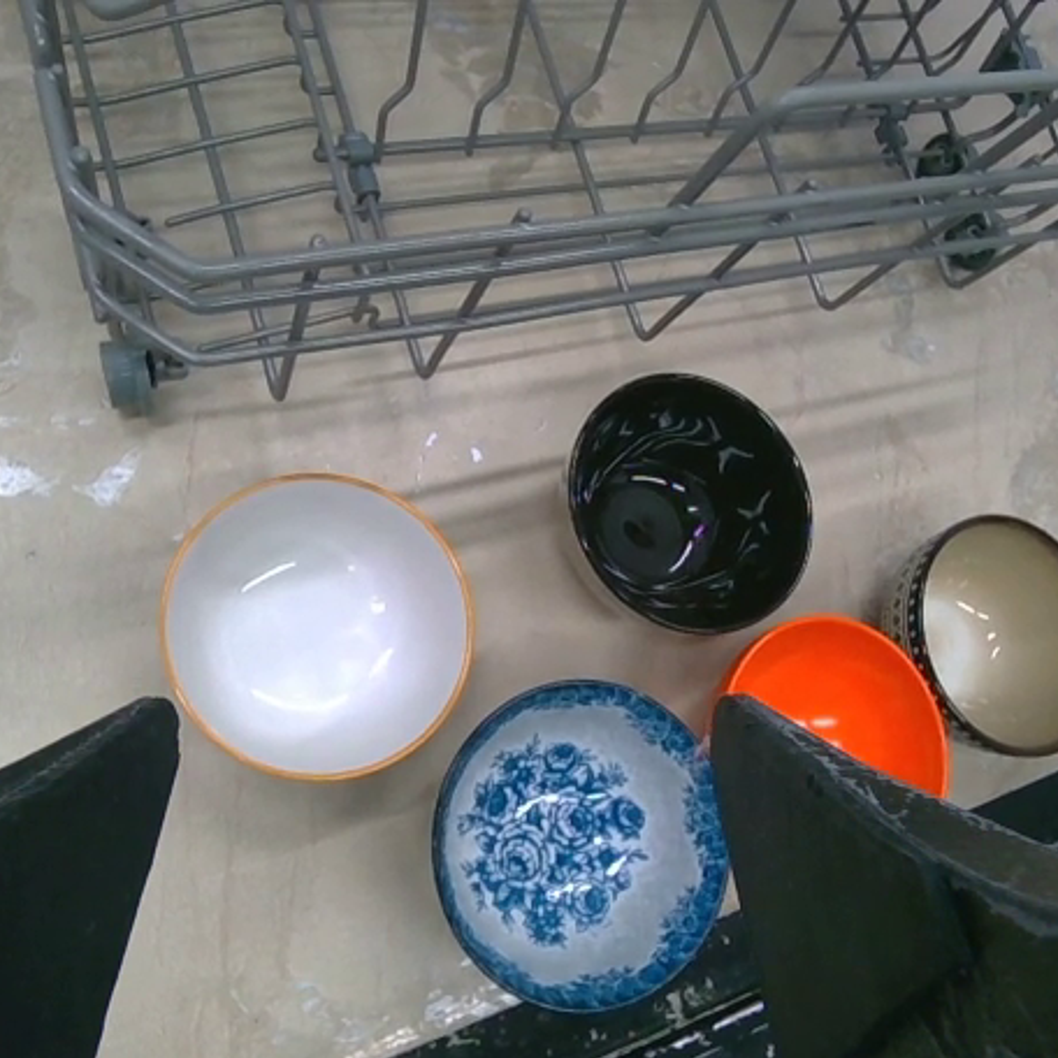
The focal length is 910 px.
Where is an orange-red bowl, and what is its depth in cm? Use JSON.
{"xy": [838, 697], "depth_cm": 40.6}
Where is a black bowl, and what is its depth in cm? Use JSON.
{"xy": [690, 506], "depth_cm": 42.3}
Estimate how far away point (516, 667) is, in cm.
40.0
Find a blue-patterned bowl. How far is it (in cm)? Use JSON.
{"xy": [581, 843], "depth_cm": 38.1}
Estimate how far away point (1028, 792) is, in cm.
47.2
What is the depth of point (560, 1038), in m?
0.376
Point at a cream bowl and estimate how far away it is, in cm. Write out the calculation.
Location: (316, 625)
Opposite edges: (161, 627), (474, 627)
Apparent size = 474 − 161 = 313 px
Actual size ≈ 11.2 cm
Depth = focal length × actual size ÷ apparent size = 910 × 11.2 ÷ 313 = 32.6 cm
